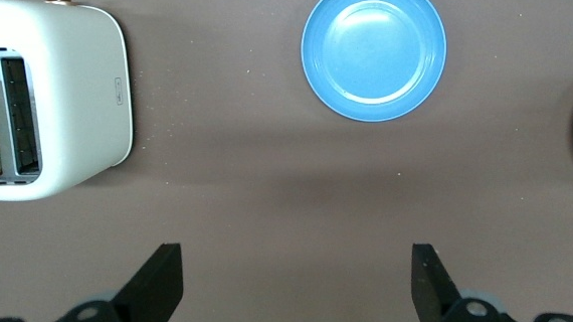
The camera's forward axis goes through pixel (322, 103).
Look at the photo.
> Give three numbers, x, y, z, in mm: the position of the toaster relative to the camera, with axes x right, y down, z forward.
[-285, 29, 428]
